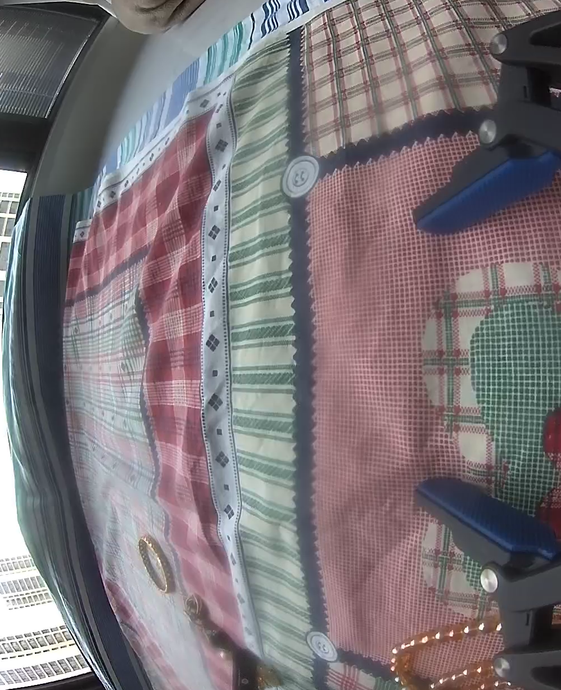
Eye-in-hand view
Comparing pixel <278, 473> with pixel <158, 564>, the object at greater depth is pixel <158, 564>.
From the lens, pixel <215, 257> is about 0.190 metres away.
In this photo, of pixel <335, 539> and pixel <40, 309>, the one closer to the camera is pixel <335, 539>.
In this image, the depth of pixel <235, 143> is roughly 0.191 metres.
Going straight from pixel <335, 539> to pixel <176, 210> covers 0.217 metres.
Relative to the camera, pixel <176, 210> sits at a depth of 0.218 metres.
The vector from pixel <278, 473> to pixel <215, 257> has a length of 0.121 metres.
